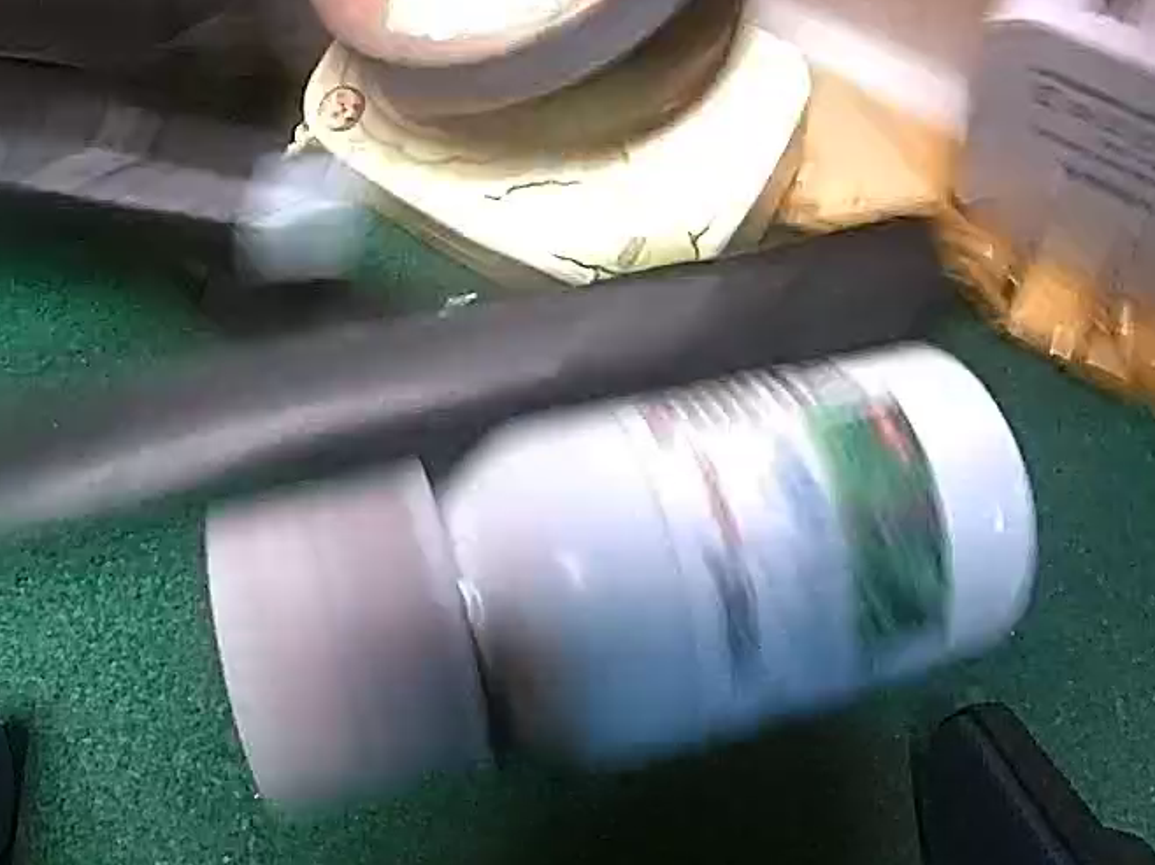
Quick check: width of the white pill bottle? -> 3.2 cm
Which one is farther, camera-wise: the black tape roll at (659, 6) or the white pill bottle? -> the black tape roll
